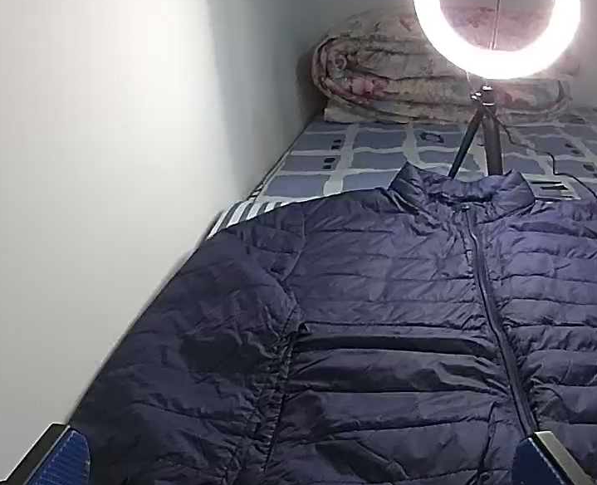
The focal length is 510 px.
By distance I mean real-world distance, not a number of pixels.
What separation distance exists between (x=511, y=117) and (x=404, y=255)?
2.927 ft

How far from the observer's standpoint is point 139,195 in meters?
0.60

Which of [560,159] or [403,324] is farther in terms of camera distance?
[560,159]

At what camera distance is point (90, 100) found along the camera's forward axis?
49.5cm

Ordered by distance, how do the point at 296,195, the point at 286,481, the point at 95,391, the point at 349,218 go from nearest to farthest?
the point at 286,481 → the point at 95,391 → the point at 349,218 → the point at 296,195

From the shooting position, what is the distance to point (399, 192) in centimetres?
76.9

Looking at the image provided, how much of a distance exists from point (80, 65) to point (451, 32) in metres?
0.55

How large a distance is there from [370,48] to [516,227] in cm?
79.9

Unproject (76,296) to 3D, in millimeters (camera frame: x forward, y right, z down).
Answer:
(477, -223, 51)

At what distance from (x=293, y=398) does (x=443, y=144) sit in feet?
2.94

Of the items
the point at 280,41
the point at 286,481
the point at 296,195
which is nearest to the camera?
the point at 286,481

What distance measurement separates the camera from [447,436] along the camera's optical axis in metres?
0.35

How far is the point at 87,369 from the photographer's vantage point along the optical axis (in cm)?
48.7

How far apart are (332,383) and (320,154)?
0.78m

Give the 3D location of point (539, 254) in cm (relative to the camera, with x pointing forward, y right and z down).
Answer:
(59.3, 30.3, 1.1)

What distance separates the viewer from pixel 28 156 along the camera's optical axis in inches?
15.94

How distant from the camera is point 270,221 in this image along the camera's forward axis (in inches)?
28.85

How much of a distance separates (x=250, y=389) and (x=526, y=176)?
2.510ft

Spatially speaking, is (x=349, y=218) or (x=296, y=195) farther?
(x=296, y=195)

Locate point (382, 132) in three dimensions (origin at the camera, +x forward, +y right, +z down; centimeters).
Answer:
(128.3, 21.5, -28.5)

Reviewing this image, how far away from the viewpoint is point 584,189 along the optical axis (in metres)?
0.87

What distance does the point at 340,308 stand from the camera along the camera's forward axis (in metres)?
0.53

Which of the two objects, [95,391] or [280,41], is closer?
[95,391]
